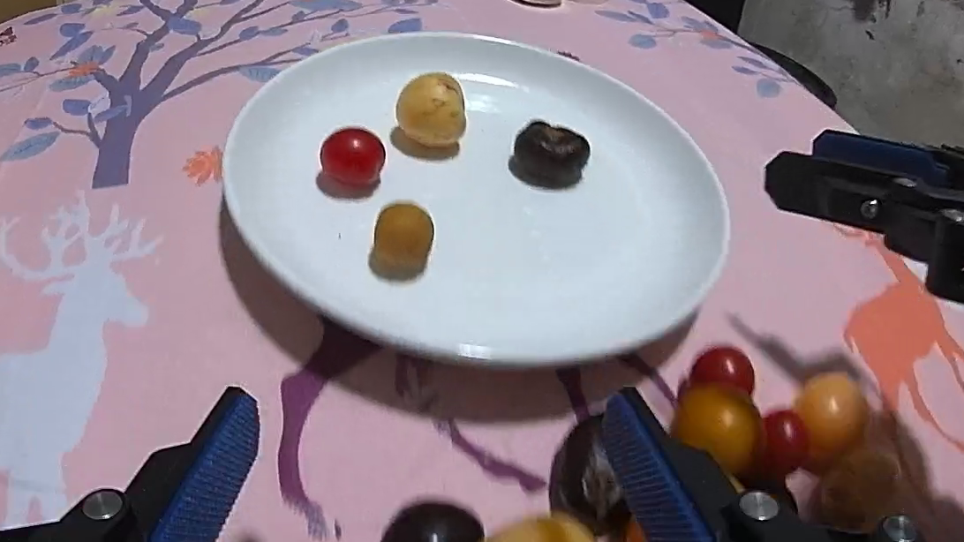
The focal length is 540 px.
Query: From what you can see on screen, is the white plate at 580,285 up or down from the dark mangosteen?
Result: Down
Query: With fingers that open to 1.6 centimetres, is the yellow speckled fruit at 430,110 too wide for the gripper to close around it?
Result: Yes
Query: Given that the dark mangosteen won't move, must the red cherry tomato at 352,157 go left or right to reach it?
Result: Right
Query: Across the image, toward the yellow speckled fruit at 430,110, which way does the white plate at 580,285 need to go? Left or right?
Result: Left
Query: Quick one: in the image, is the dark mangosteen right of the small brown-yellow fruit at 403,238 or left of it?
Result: Right
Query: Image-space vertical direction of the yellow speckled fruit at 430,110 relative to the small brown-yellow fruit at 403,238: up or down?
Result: Up
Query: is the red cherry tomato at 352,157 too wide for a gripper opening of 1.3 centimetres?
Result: Yes
